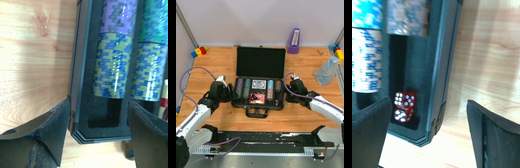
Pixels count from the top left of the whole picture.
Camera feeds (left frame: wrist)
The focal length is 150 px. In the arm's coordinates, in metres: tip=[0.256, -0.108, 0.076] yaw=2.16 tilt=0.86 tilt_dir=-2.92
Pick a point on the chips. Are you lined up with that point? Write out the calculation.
Chips: at (113, 63)
Going straight down, the gripper lands at: (91, 99)
Gap right in the image: about 0.018 m
Gap up in the image: about 0.040 m
Image right, in the arm's axes = (cos(yaw), sin(yaw)) = (cos(2.16), sin(2.16)) = (-0.556, 0.831)
Image up, in the arm's axes = (-sin(yaw), cos(yaw)) = (-0.831, -0.556)
Move = gap right * image right + gap up * image up = 0.018 * (-0.556, 0.831) + 0.040 * (-0.831, -0.556) = (-0.043, -0.007) m
New position = tip + move = (0.256, -0.108) + (-0.043, -0.007) = (0.213, -0.115) m
Distance to move = sqrt((-0.043)^2 + (-0.007)^2) = 0.044 m
Lined up (within 0.02 m)? 0.044 >= 0.02, so no
